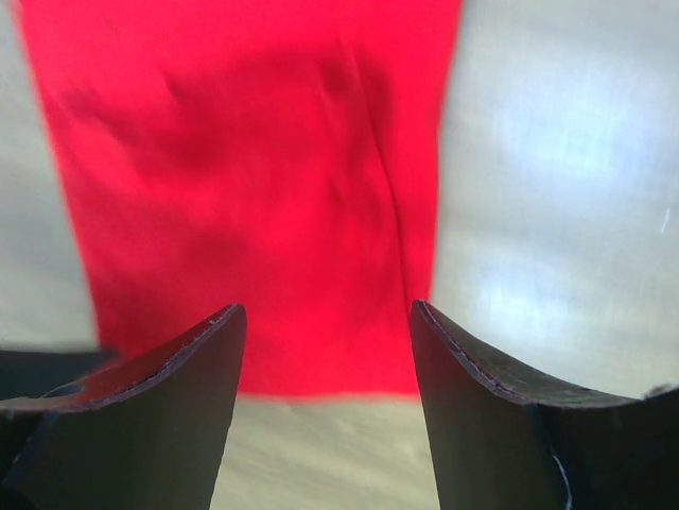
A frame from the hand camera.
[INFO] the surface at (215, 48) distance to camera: 0.214 m
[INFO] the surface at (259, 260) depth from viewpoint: 0.250 m
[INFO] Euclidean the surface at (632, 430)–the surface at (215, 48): 0.233 m
